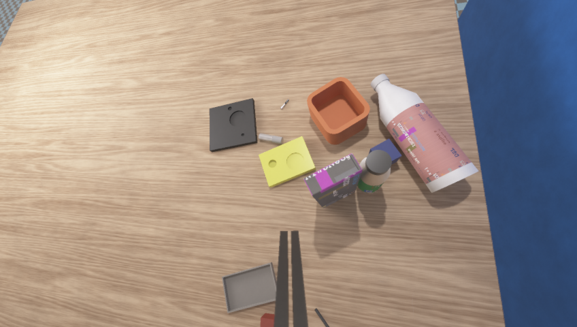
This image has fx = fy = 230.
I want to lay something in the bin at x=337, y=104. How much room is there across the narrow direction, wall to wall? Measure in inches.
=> 2.7 inches
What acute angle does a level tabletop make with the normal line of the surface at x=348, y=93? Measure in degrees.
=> 1 deg
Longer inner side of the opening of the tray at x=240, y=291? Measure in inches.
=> 3.6 inches
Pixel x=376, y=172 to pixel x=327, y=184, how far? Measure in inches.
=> 2.7 inches
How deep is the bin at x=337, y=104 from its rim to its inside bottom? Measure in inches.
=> 1.8 inches
